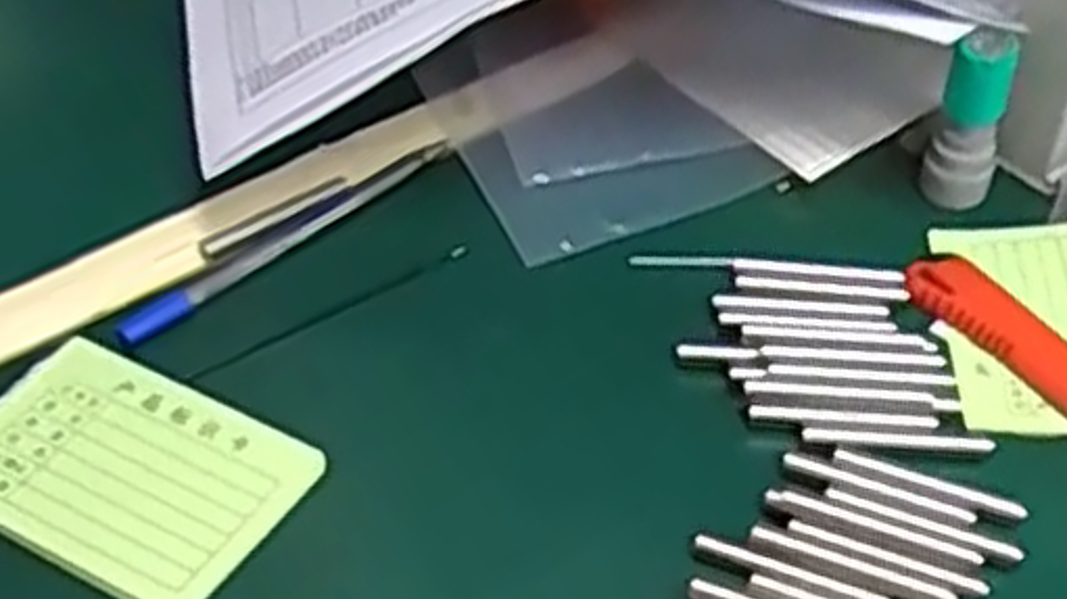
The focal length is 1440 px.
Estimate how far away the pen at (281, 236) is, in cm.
49.4
